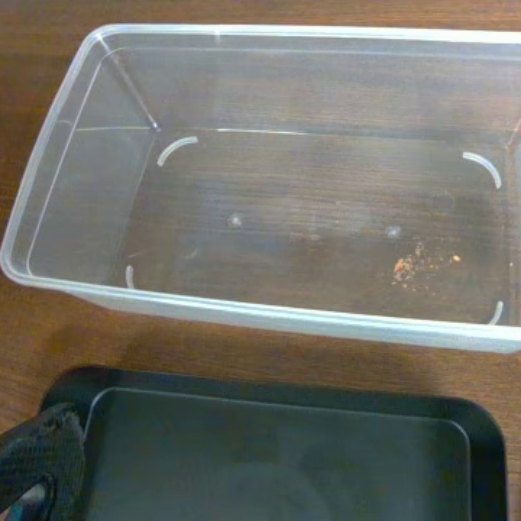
Operator: Which way, up or down in the wrist camera picture, should the jaws move so they point straight at the black tray at (212, 449)?
Robot: down
Operator: lateral offset of the black tray at (212, 449) from the gripper fingers (inches)?
Robot: 2.6 to the left
Operator: How far must the jaws travel forward to reach the level of the black tray at (212, 449) (inches)? Digits only.
Robot: 5.7
